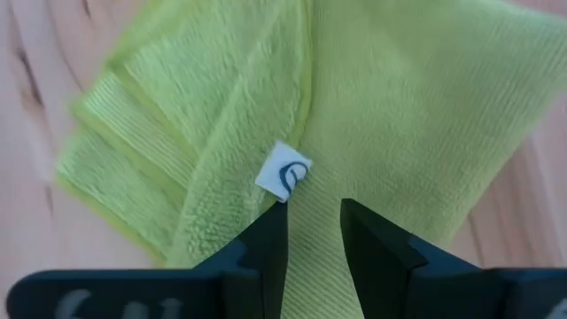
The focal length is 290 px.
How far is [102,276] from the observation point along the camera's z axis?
35 millimetres

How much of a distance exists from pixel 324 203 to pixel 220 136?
0.053 meters

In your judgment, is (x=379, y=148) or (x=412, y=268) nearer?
(x=412, y=268)

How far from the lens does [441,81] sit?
0.120m

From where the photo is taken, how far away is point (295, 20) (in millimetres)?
121

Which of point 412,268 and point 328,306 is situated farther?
point 328,306

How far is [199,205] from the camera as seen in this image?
0.122 m

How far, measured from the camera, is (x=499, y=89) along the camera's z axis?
11.5 centimetres

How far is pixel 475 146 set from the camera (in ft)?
0.383

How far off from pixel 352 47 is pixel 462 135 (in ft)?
0.194

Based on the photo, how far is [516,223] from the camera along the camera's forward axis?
120 millimetres

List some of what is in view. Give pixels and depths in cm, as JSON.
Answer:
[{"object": "white label", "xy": [285, 174], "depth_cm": 12.0}]

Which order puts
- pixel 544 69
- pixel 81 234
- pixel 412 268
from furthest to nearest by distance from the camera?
pixel 81 234 > pixel 544 69 > pixel 412 268

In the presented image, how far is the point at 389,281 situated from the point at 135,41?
0.455ft

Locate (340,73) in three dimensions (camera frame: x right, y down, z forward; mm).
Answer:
(24, -39, 124)

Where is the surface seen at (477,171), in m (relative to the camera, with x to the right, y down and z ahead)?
(0.079, 0.004, 0.117)

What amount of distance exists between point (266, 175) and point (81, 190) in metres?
0.089

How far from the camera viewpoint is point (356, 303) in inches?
4.89
